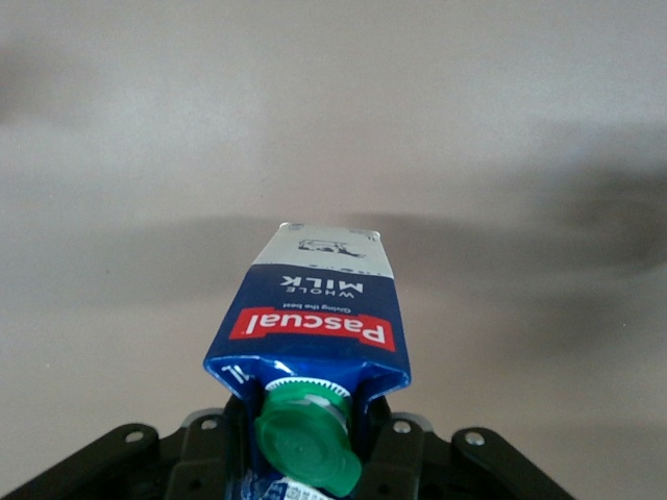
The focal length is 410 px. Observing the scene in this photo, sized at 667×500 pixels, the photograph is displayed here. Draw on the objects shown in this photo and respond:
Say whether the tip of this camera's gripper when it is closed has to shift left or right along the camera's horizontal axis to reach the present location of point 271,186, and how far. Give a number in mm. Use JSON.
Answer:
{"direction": "left", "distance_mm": 62}

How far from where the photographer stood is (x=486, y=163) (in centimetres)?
44.1

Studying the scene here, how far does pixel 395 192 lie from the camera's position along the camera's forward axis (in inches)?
17.70

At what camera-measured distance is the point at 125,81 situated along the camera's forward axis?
1.379 ft

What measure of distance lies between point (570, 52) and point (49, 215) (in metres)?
0.594

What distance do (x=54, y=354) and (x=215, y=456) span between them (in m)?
0.528

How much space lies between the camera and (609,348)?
0.499 m

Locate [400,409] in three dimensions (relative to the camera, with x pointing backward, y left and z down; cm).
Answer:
(-52.3, -8.3, 20.2)

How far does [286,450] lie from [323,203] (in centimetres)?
35.2

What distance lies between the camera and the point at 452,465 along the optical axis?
0.106 meters

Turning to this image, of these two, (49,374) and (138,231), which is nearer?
(138,231)

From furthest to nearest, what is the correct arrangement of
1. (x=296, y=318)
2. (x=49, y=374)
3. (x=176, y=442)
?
(x=49, y=374) → (x=296, y=318) → (x=176, y=442)

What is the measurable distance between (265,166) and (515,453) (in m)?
0.391

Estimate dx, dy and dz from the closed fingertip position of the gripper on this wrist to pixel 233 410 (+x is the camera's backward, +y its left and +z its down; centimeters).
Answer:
(3.7, 2.2, -1.3)

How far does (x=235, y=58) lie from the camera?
41.5cm

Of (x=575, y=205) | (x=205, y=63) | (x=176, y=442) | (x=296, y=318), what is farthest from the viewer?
(x=575, y=205)

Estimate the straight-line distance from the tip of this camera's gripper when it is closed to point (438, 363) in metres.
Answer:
0.374

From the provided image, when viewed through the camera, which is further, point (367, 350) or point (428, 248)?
point (428, 248)

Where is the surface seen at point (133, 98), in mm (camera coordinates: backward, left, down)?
(-425, 215, -166)

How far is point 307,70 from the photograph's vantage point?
1.370 feet

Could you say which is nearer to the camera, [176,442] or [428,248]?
[176,442]

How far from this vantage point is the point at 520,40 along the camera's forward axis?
410 millimetres

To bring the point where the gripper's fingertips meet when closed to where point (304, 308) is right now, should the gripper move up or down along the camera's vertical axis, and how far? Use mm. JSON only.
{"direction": "up", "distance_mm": 43}

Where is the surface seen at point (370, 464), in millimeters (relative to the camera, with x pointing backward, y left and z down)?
(-93, -8, 49)

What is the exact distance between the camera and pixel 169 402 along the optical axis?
0.521 metres

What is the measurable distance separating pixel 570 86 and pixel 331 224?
0.291 meters

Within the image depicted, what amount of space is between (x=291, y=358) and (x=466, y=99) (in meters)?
0.392
